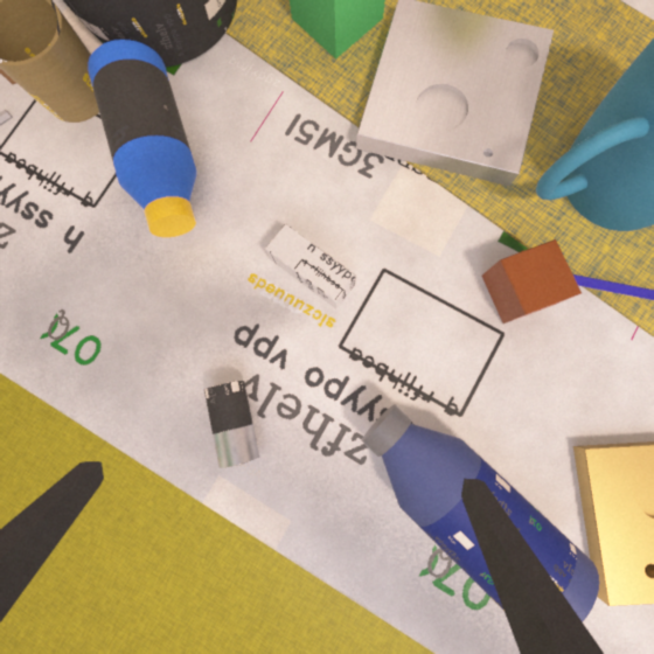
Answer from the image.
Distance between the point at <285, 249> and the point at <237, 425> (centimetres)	11.5
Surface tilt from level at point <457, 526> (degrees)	24
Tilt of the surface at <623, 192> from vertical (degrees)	4
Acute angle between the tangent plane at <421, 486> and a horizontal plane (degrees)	35
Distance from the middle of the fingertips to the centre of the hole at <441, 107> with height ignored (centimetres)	23.4
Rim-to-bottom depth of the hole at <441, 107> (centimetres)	0.4
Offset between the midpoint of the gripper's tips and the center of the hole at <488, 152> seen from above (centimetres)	21.6
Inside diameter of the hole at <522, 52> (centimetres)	2.3
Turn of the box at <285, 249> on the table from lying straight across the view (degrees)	38
